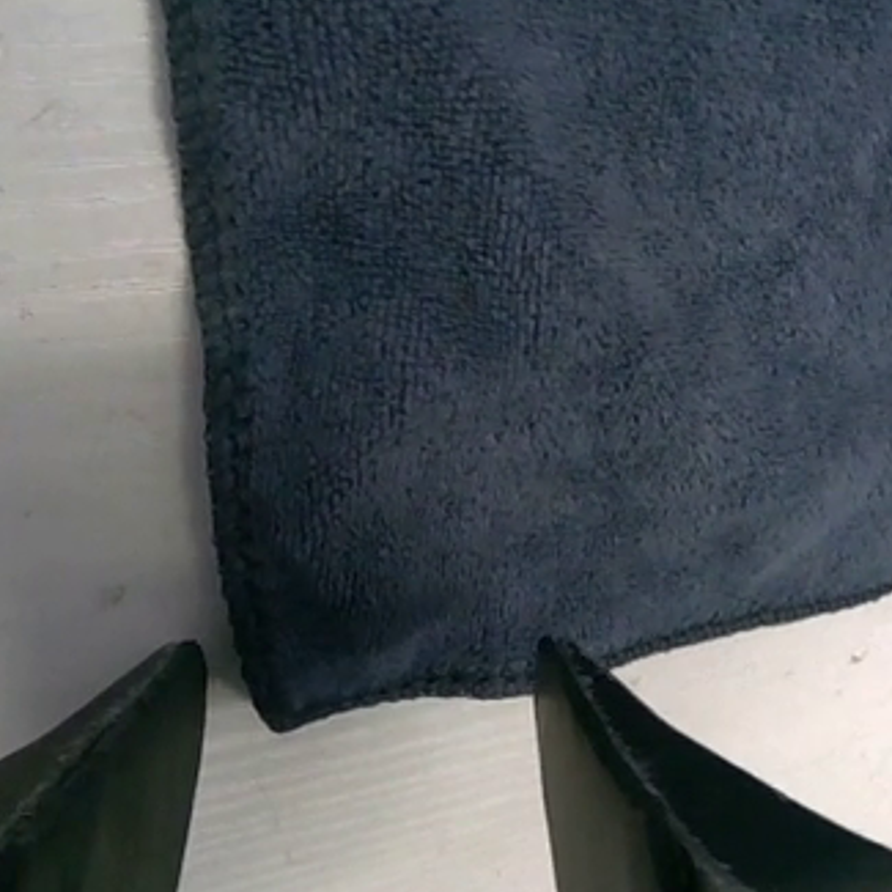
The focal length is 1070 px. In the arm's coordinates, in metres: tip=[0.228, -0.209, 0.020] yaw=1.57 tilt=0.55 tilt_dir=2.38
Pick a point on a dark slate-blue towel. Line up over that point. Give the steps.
Dark slate-blue towel: at (731, 220)
Going straight down, the gripper lands at: (346, 618)
Gap right in the picture ≈ 0.062 m
Gap up in the picture ≈ 0.053 m
Picture right, in the arm's axes = (cos(yaw), sin(yaw)) = (cos(1.57), sin(1.57)) = (0.001, 1.000)
Picture up, in the arm's axes = (-sin(yaw), cos(yaw)) = (-1.000, 0.001)
Move = gap right × picture right + gap up × picture up = 0.062 × (0.001, 1.000) + 0.053 × (-1.000, 0.001) = (-0.053, 0.062) m
Goal = tip + move = (0.228, -0.209) + (-0.053, 0.062) = (0.175, -0.147) m
Length of the move = √((-0.053)² + 0.062²) = 0.082 m
Lined up before moving (within 0.02 m)? 0.082 ≥ 0.02, so no
